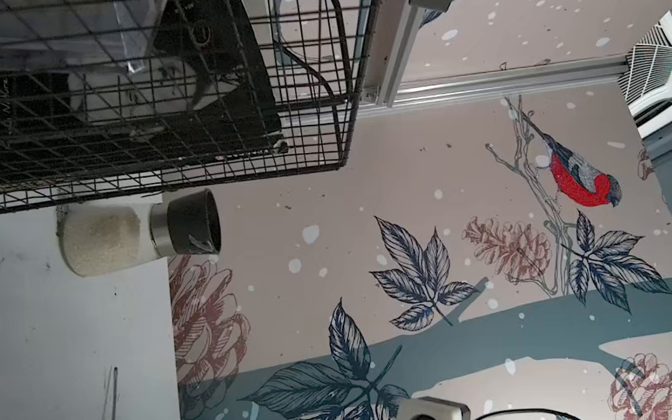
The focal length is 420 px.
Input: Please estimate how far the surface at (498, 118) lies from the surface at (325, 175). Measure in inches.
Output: roughly 14.6 inches
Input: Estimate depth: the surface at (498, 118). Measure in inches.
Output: Roughly 33.2 inches.
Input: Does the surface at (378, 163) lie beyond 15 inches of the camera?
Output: yes
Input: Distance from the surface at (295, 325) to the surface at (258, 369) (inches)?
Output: ~3.5 inches
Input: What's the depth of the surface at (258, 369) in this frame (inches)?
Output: I'd estimate 28.2 inches.
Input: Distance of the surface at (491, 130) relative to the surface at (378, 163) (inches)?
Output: They're about 9.6 inches apart.
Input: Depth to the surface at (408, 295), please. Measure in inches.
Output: 29.5 inches, roughly.
